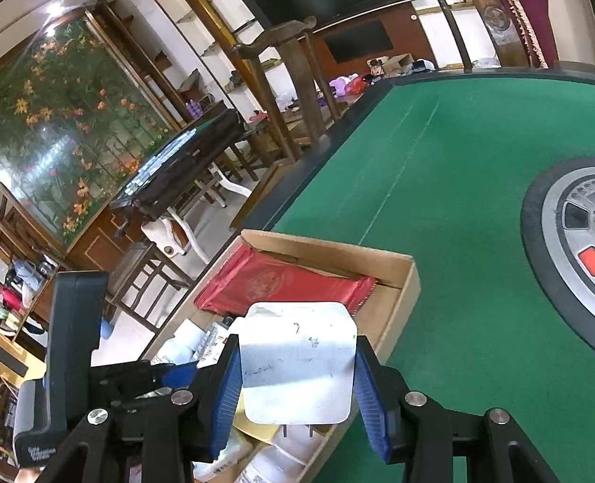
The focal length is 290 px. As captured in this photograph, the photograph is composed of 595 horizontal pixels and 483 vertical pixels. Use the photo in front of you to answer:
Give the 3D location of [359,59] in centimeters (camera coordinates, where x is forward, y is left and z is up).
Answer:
(195.9, -49.0, 146.2)

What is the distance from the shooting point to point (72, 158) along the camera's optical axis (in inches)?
83.36

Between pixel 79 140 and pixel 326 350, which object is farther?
pixel 79 140

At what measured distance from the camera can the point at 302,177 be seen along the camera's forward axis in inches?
16.97

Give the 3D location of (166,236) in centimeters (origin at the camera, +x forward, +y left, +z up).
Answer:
(219.9, 106.4, 5.7)

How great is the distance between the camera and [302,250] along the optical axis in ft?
0.865

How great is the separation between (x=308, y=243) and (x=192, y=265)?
1.996 metres

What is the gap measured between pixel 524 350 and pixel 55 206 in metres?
3.113

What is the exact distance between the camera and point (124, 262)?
1.606 m

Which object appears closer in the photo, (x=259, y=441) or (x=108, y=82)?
(x=259, y=441)

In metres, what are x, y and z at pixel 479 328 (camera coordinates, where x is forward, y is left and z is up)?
(0.160, -0.122, -0.055)

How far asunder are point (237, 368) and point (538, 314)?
0.617ft

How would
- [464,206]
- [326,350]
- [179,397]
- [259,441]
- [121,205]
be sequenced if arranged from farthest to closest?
[121,205], [464,206], [259,441], [326,350], [179,397]

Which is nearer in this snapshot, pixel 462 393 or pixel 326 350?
pixel 326 350

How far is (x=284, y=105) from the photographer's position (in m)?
2.485

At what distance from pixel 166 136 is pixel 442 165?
3.243 metres

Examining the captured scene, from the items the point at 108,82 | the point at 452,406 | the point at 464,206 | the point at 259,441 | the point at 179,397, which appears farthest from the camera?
the point at 108,82

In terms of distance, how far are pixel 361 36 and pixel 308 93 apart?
1608 mm

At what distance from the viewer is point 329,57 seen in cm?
206.5

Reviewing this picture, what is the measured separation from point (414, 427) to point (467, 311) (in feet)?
0.460

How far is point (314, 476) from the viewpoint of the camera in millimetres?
135

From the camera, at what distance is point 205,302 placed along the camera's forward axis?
0.938ft

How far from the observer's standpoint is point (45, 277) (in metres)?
1.846
